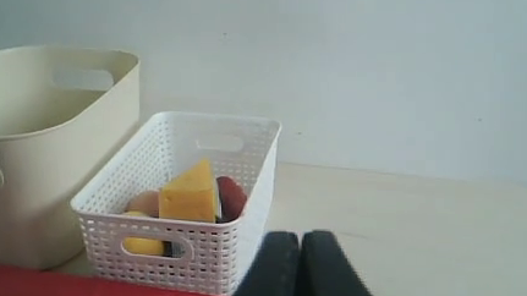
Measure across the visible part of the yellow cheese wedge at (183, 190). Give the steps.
Physical size ≈ 4.8 cm
Opposite edges: (160, 190), (215, 190)
Size in pixels = 215 - 160 = 55 px
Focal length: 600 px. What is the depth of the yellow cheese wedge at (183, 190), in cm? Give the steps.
Distance from the camera = focal length × physical size / size in pixels = 600 × 4.8 / 55 = 52.4 cm
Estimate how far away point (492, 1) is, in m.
0.634
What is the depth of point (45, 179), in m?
0.519
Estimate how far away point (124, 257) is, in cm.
50.7
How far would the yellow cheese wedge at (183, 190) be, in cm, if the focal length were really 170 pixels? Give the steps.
Distance from the camera = focal length × physical size / size in pixels = 170 × 4.8 / 55 = 14.8 cm
